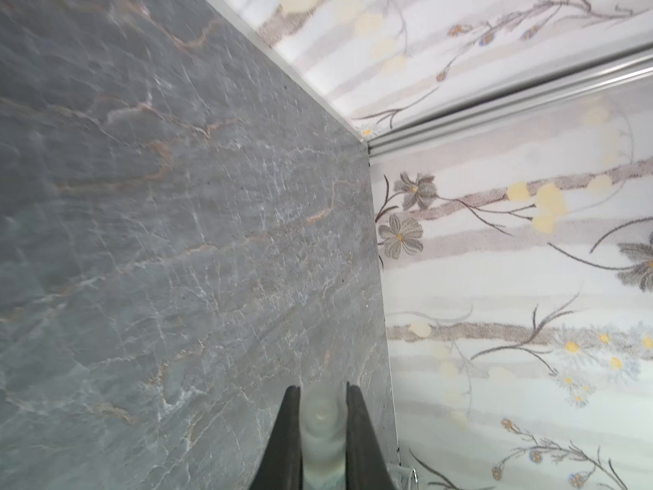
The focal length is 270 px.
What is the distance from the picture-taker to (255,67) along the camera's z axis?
293 millimetres

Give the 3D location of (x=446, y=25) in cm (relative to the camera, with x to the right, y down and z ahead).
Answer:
(16.5, -28.2, 37.4)

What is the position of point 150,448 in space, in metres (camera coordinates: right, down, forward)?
(-0.107, 0.115, 0.166)

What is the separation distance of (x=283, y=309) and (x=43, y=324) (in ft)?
0.61

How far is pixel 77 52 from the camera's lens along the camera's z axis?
155 mm

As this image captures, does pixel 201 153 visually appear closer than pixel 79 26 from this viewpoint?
No

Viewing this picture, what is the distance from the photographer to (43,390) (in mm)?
129

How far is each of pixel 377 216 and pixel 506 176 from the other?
275mm

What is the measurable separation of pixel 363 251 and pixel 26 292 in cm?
43.7

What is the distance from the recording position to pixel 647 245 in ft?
1.50

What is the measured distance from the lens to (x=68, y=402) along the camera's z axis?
0.447ft

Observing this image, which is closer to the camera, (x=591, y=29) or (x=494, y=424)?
(x=591, y=29)

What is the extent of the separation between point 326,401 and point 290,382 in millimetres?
228

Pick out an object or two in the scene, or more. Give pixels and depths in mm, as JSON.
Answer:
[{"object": "table", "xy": [136, 212], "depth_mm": 173}, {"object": "pale translucent cap", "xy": [322, 424], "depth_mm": 76}]

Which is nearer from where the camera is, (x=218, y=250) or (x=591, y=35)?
(x=218, y=250)

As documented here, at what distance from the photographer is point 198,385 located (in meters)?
0.20

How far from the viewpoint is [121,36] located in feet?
0.58

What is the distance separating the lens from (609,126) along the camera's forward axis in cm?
47.8
